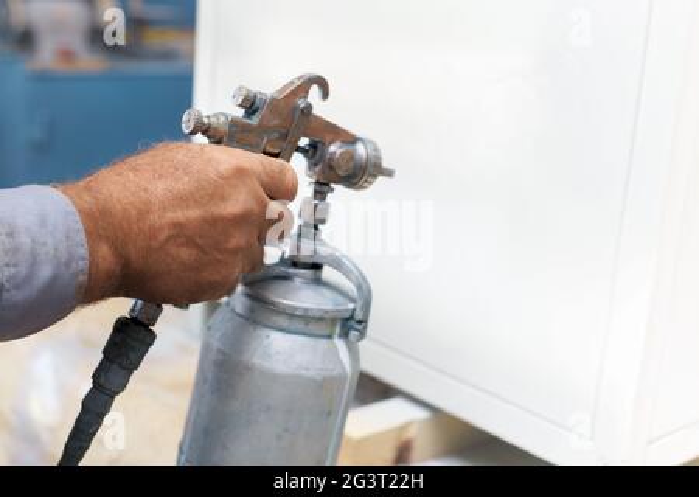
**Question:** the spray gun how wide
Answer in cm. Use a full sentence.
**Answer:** The estimated width of the spray gun is 15.3 cm.

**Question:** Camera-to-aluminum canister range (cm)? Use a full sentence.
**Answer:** Seen from the camera, the aluminum canister lies at a depth of 92.6 cm.

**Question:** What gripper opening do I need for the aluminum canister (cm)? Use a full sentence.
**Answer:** The real-world width of the aluminum canister is close to 10.7 cm.

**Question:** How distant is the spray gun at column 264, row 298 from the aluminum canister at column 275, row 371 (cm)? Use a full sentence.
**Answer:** A straight line from the aluminum canister at column 275, row 371 to the spray gun at column 264, row 298 would be 4.9 cm long.

